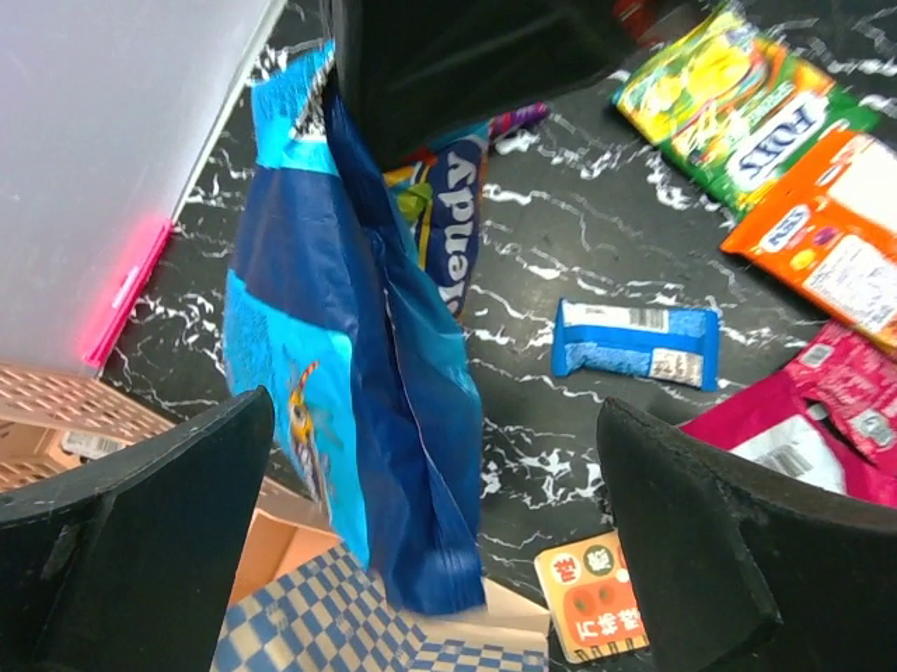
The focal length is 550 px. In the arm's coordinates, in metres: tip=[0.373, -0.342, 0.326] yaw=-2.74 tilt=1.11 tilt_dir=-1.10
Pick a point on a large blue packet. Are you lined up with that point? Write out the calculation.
Large blue packet: pixel (338, 322)
Where the gripper would land, going straight down: (431, 409)
Error right in the picture ≈ -0.019 m
Error up in the picture ≈ 0.018 m
Picture right, in the arm's axes = (cos(yaw), sin(yaw)) = (cos(-2.74), sin(-2.74)) = (-0.920, -0.391)
Picture up, in the arm's axes = (-sin(yaw), cos(yaw)) = (0.391, -0.920)
Move = error right · picture right + error up · picture up = -0.019 · (-0.920, -0.391) + 0.018 · (0.391, -0.920) = (0.025, -0.009) m
New position = tip + move = (0.373, -0.342) + (0.025, -0.009) = (0.398, -0.351) m
Distance to move = √(0.025² + (-0.009)²) = 0.027 m
Lined up (within 0.02 m)? 0.027 ≥ 0.02, so no
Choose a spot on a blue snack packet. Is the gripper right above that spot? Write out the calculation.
Blue snack packet: pixel (659, 343)
Where the gripper would land, going straight down: (431, 409)
Error right in the picture ≈ 0.129 m
Error up in the picture ≈ 0.079 m
Picture right, in the arm's axes = (cos(yaw), sin(yaw)) = (cos(-2.74), sin(-2.74)) = (-0.920, -0.391)
Picture up, in the arm's axes = (-sin(yaw), cos(yaw)) = (0.391, -0.920)
Move = error right · picture right + error up · picture up = 0.129 · (-0.920, -0.391) + 0.079 · (0.391, -0.920) = (-0.088, -0.123) m
New position = tip + move = (0.373, -0.342) + (-0.088, -0.123) = (0.285, -0.465) m
Distance to move = √((-0.088)² + (-0.123)²) = 0.151 m
Lined up (within 0.02 m)? 0.151 ≥ 0.02, so no
